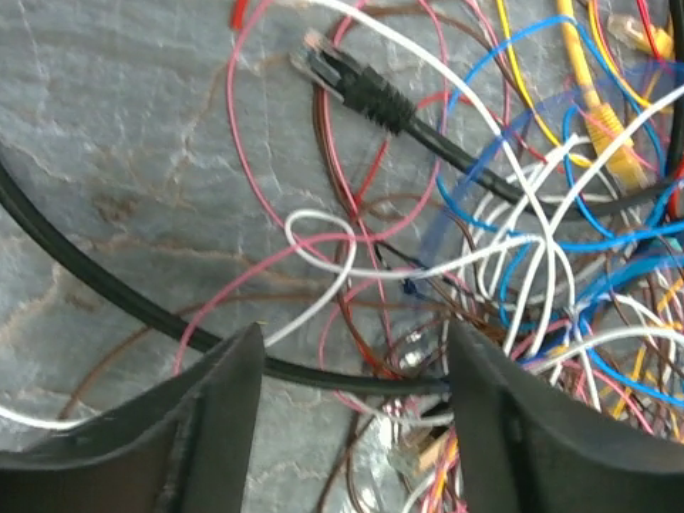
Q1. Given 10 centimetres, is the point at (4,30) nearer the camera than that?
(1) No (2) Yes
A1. (1)

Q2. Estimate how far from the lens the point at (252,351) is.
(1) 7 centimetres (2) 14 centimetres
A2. (2)

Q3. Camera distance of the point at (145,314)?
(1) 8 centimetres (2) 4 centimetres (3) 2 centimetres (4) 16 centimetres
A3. (4)

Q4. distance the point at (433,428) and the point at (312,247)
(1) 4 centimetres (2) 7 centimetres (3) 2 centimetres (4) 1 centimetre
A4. (2)

